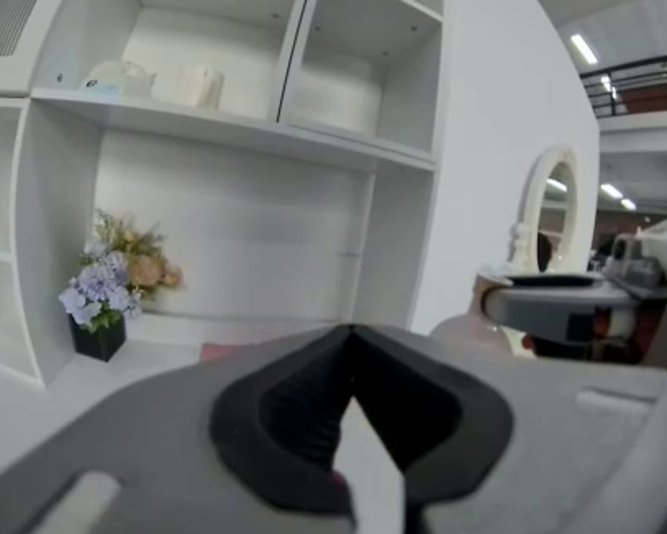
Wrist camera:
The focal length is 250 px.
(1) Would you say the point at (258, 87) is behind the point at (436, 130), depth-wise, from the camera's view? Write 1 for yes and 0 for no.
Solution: 1
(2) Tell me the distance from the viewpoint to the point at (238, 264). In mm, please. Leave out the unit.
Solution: 588
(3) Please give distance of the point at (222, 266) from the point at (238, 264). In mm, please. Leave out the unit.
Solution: 40
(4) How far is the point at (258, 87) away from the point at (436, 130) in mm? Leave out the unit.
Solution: 415
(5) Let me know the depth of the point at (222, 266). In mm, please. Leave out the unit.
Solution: 576
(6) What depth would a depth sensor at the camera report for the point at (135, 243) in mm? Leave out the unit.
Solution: 461
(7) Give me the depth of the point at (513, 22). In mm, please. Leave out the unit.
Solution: 616
